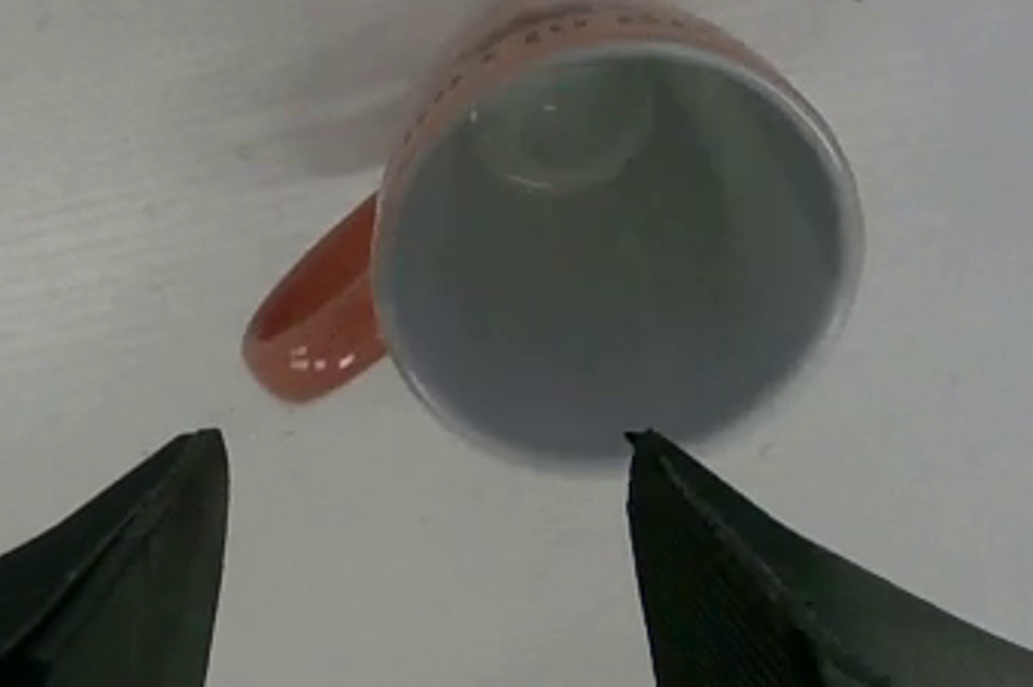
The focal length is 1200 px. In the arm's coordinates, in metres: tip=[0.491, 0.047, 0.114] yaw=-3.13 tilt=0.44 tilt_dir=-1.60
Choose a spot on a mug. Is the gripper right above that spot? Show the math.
Mug: pixel (618, 238)
Where the gripper would land: (416, 314)
Gap right in the image ≈ 0.039 m
Gap up in the image ≈ -0.015 m (as if seen from straight overhead; perspective puts the point's pixel above the landing spot)
Image right, in the arm's axes = (cos(yaw), sin(yaw)) = (cos(-3.13), sin(-3.13)) = (-1.000, -0.012)
Image up, in the arm's axes = (-sin(yaw), cos(yaw)) = (0.012, -1.000)
Move = gap right × image right + gap up × image up = 0.039 × (-1.000, -0.012) + (-0.015) × (0.012, -1.000) = (-0.039, 0.015) m
New position = tip + move = (0.491, 0.047) + (-0.039, 0.015) = (0.452, 0.062) m
Length of the move = √((-0.039)² + 0.015²) = 0.042 m
Lined up (within 0.02 m)? 0.042 ≥ 0.02, so no
